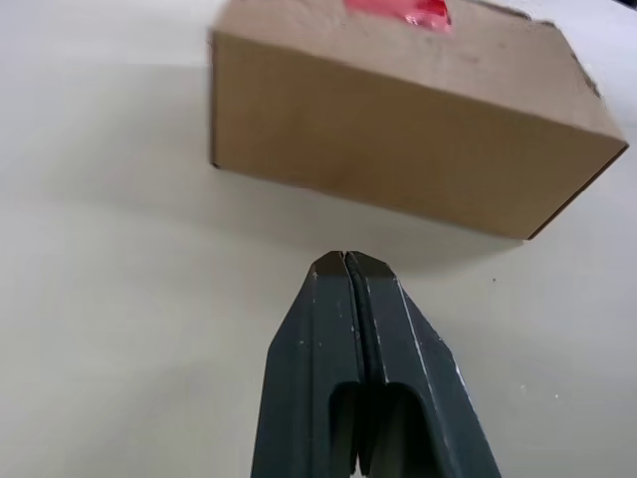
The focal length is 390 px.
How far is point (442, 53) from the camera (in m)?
0.14
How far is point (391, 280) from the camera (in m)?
0.07
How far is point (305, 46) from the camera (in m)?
0.12
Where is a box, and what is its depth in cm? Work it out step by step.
Pixel: (479, 126)
Opposite edges: (212, 52), (622, 150)
Size in pixels = √((622 − 212)² + (150 − 52)²) = 422 px
Actual size ≈ 14.5 cm
Distance = focal length × actual size ÷ size in pixels = 390 × 14.5 ÷ 422 = 13.4 cm
